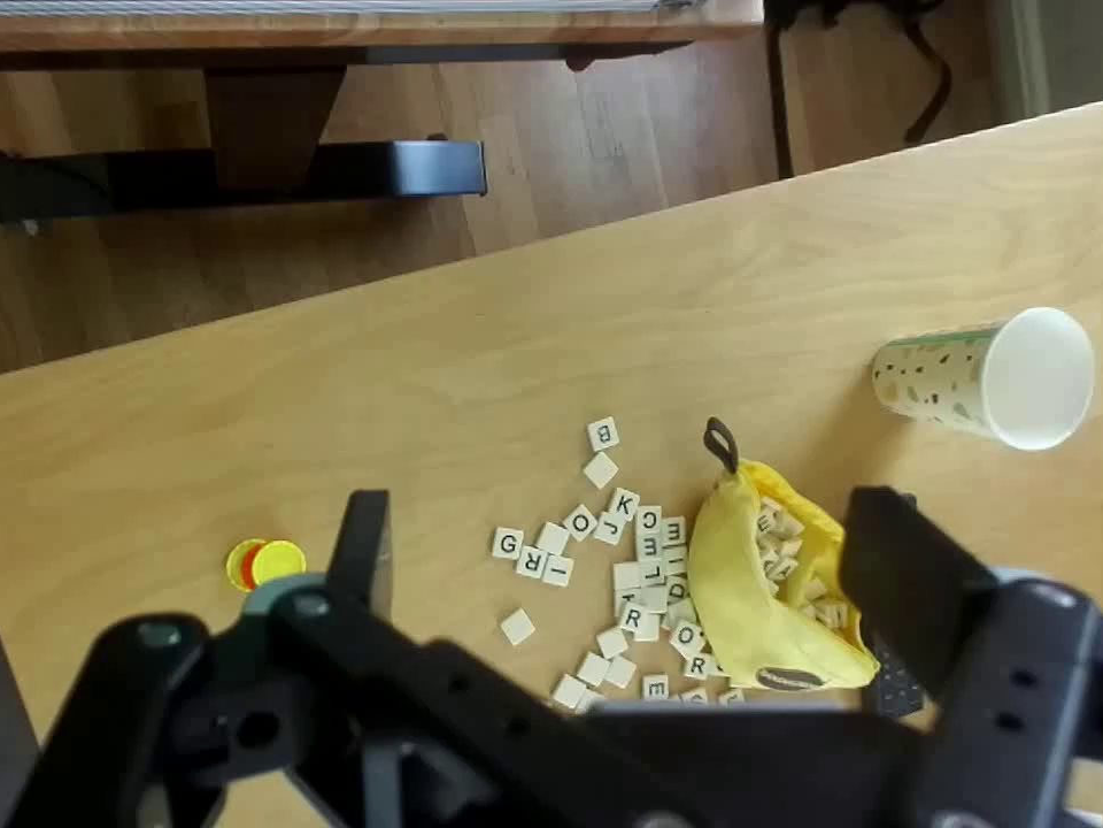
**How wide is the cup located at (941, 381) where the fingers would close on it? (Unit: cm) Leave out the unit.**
7.4

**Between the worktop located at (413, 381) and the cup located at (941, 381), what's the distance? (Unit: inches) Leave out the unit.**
13.8

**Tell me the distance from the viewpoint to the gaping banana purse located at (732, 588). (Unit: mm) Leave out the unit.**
565

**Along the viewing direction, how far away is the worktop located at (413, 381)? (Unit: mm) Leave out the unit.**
536

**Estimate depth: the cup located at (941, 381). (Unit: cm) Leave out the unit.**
55.9

